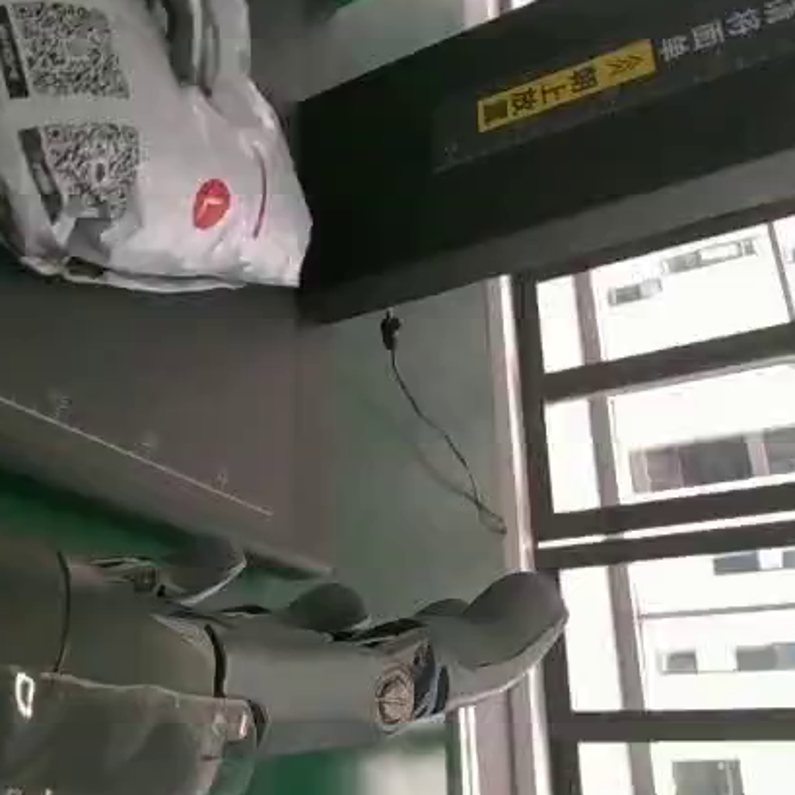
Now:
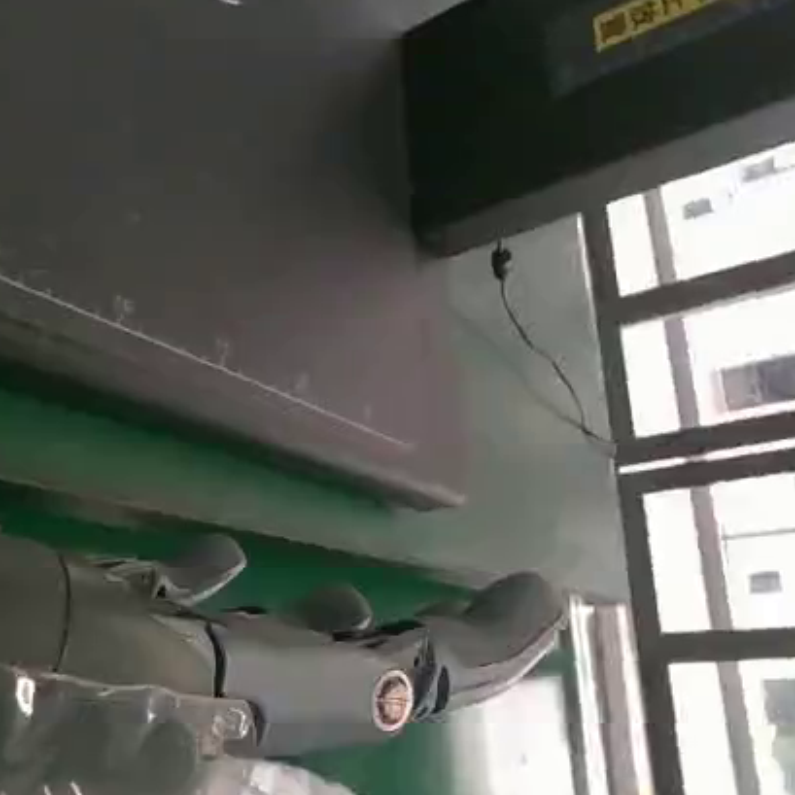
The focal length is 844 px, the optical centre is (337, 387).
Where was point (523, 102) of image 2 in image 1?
[408, 177]
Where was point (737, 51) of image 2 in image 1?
[605, 143]
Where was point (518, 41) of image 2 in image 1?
[406, 118]
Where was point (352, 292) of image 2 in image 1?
[220, 354]
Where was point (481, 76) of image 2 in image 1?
[370, 149]
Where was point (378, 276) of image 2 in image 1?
[251, 340]
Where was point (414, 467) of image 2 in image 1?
[276, 537]
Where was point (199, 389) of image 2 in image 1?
[24, 446]
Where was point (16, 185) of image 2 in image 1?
out of view
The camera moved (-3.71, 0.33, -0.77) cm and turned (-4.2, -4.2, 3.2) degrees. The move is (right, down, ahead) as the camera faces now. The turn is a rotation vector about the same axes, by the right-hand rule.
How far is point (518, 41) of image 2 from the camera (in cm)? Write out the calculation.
In image 1: (406, 118)
Lens distortion: small
With the camera's turn undone = (406, 118) rotated by (4.2, 4.2, -3.2) degrees = (454, 40)
Disparity in x = 454 − 518 = -64 px
Pixels from centre = 454 − 337 = 117 px
Depth = (focal length × move right − pixels from centre × move ahead) / disparity = (844 × (-3.71) − 117 × (-0.77)) / (-64) = (-3131.24 − (-90.09)) / (-64) = -3041.15 / (-64) = 47.5 cm
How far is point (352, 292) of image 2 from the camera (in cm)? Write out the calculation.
In image 1: (220, 354)
Lens distortion: small
With the camera's turn undone = (220, 354) rotated by (4.2, 4.2, -3.2) degrees = (279, 297)
Disparity in x = 279 − 352 = -73 px
Pixels from centre = 279 − 337 = -58 px
Depth = (focal length × move right − pixels from centre × move ahead) / disparity = (844 × (-3.71) − (-58) × (-0.77)) / (-73) = (-3131.24 − 44.66) / (-73) = -3175.9 / (-73) = 43.5 cm
